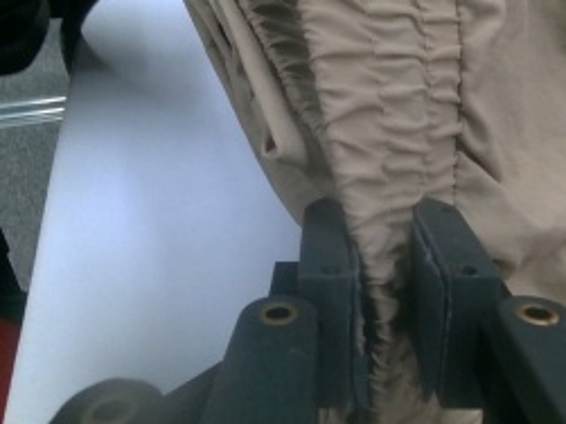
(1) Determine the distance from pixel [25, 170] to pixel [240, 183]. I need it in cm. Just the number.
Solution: 107.6
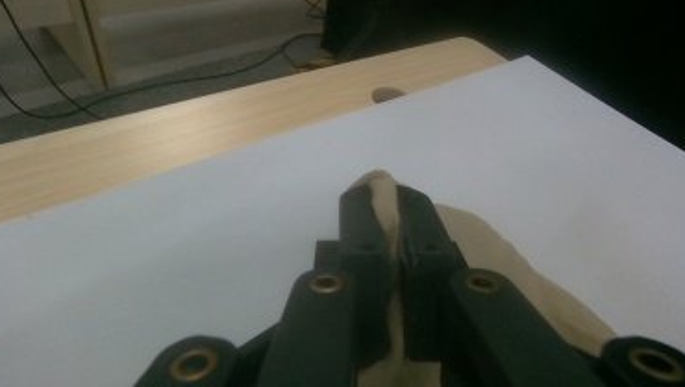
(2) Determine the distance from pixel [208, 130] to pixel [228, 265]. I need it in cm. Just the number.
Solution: 16.1
